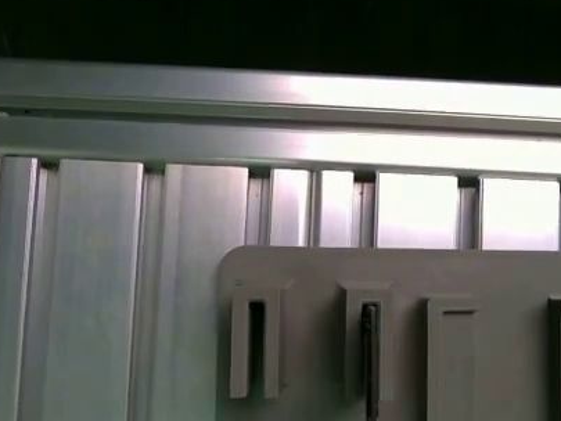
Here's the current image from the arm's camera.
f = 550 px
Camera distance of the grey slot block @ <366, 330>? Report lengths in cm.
16.9 cm
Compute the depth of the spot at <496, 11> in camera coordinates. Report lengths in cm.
100.5 cm
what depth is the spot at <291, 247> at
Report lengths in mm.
196 mm
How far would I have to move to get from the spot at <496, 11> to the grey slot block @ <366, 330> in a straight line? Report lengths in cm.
100.0 cm
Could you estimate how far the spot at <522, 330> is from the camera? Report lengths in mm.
187 mm
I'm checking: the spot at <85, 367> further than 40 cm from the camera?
No
